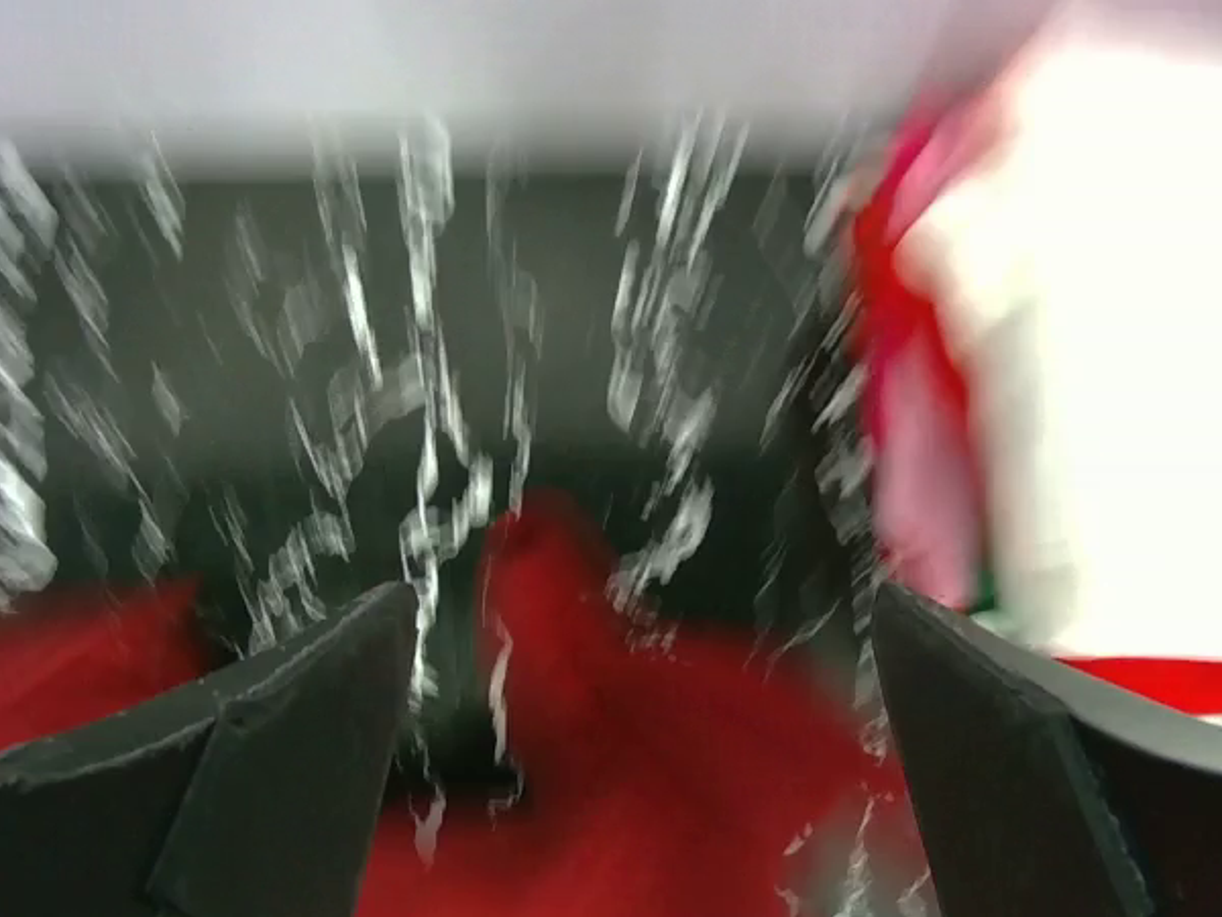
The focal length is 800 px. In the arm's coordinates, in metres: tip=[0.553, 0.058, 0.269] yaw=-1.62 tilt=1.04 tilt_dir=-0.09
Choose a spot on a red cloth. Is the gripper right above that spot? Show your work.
Red cloth: at (125, 642)
Going straight down, the gripper lands at: (610, 619)
Gap right in the picture ~ -0.227 m
Gap up in the picture ~ -0.011 m
Picture right, in the arm's axes = (cos(yaw), sin(yaw)) = (cos(-1.62), sin(-1.62)) = (-0.049, -0.999)
Picture up, in the arm's axes = (-sin(yaw), cos(yaw)) = (0.999, -0.049)
Move = gap right * picture right + gap up * picture up = -0.227 * (-0.049, -0.999) + (-0.011) * (0.999, -0.049) = (0.000, 0.227) m
New position = tip + move = (0.553, 0.058) + (0.000, 0.227) = (0.553, 0.285) m
Length of the move = sqrt(0.000**2 + 0.227**2) = 0.227 m
Lined up (within 0.02 m)? 0.227 >= 0.02, so no
